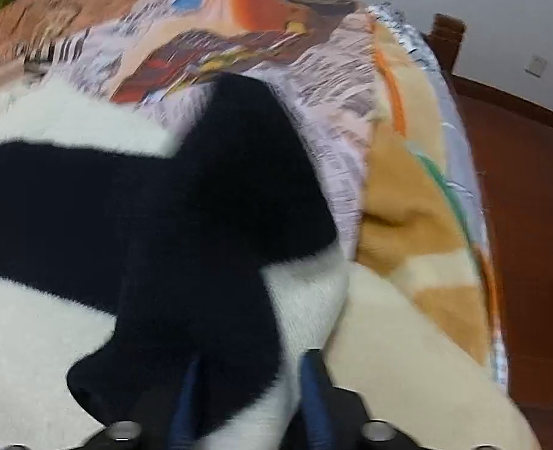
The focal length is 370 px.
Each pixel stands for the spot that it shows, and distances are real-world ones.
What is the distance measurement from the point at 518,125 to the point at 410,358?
1633 millimetres

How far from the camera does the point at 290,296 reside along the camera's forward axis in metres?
0.131

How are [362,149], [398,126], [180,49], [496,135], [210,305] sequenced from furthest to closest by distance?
[496,135] > [398,126] > [180,49] > [362,149] > [210,305]

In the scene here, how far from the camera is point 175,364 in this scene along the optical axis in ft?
0.343

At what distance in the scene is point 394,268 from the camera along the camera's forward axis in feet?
0.641

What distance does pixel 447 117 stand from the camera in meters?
0.373

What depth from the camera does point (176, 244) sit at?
0.424ft

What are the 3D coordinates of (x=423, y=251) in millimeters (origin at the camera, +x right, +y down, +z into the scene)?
(83, 13, 201)

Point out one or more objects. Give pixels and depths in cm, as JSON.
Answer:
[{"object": "patterned blanket", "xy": [410, 207], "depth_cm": 20.7}]

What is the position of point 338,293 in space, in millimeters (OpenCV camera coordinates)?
(24, 25, 140)

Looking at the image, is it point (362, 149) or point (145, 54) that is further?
point (145, 54)

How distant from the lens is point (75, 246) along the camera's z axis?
17.3 cm

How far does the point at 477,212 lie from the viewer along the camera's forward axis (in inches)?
12.50

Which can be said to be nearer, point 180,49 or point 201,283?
point 201,283

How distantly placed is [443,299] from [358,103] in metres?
0.133

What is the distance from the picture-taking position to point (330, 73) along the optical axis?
280mm

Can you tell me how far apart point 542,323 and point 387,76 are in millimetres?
852
